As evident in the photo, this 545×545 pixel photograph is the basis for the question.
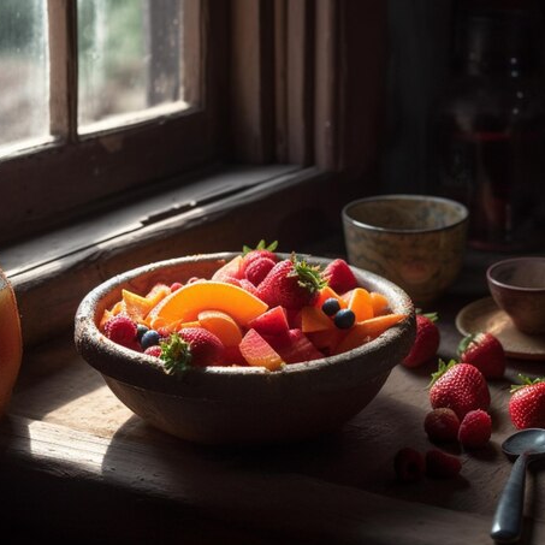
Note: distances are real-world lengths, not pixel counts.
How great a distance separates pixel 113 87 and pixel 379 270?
1.44 feet

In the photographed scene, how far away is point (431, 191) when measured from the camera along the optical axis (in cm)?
197

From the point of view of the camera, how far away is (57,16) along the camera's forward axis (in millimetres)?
1485

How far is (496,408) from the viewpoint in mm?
1279

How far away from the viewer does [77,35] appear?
1.53m

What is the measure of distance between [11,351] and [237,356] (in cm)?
22

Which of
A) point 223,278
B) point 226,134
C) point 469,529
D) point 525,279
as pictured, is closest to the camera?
point 469,529

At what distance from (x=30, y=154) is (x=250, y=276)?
38 centimetres

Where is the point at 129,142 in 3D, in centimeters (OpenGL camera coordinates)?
(-19, 17, -163)

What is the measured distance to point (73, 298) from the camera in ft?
4.60

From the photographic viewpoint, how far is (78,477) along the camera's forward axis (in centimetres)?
111

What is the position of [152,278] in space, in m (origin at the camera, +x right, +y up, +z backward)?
(-0.13, -0.01, -1.30)

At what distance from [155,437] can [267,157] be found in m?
0.74

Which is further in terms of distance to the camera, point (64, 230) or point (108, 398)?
point (64, 230)

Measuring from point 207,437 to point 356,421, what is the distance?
182 mm

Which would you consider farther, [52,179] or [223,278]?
[52,179]

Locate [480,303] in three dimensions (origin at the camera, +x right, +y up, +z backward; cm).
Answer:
(26, -4, -154)

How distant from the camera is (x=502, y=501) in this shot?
104cm

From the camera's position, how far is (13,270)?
4.42 ft

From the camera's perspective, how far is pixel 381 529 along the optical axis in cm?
102

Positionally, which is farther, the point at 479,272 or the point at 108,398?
the point at 479,272

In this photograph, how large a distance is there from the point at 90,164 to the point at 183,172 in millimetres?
202

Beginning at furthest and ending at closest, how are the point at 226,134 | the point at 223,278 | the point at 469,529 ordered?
the point at 226,134
the point at 223,278
the point at 469,529
